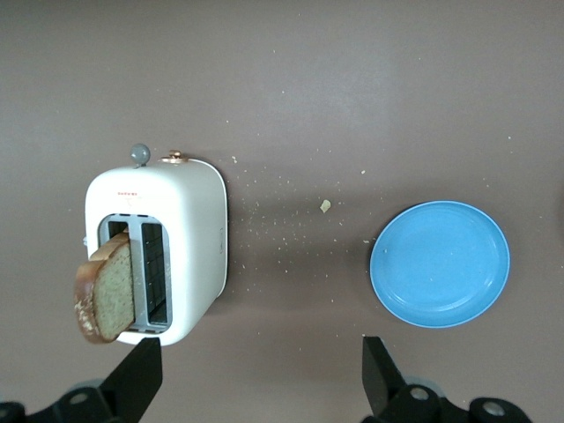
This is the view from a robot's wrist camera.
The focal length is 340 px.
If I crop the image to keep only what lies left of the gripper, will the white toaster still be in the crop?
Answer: yes
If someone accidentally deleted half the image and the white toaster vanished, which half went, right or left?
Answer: left
